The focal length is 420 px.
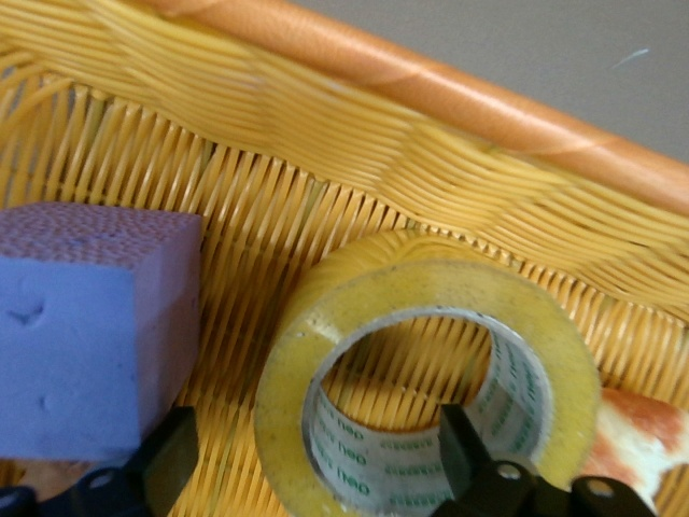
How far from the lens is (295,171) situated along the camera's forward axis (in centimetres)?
16.0

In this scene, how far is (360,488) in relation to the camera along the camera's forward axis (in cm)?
15.1

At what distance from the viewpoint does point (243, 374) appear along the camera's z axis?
0.587ft

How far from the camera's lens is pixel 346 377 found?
18.3cm

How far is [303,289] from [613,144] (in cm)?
10.0

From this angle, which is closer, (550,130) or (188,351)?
(550,130)

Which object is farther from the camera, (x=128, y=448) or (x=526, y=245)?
(x=526, y=245)

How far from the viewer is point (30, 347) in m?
0.107

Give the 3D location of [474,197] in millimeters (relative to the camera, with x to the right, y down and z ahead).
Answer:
(40, -20, 132)

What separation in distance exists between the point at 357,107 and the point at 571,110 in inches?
4.28

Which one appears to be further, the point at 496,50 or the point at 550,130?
the point at 496,50

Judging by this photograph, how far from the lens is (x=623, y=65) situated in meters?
0.162

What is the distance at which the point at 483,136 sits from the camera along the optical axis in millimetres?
99

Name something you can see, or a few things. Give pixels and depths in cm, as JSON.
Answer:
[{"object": "purple cube", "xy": [90, 322], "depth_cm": 10.6}, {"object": "yellow woven tray", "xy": [452, 97], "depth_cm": 9.3}, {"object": "tape", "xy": [431, 285], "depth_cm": 12.1}]

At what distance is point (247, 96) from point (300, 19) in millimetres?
34

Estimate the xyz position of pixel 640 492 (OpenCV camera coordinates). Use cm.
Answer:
(10.9, 8.7, 15.4)

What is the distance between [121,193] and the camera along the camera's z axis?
0.159 meters
